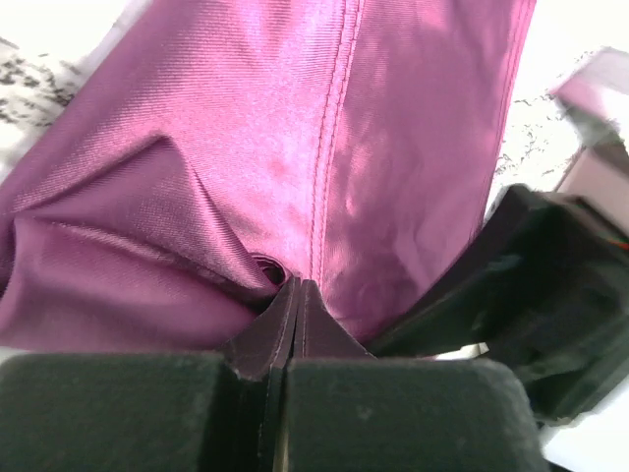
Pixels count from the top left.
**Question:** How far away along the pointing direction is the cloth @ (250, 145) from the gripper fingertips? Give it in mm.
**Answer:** 19 mm ahead.

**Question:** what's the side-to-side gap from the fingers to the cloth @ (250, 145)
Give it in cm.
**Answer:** Roughly 1.5 cm left.

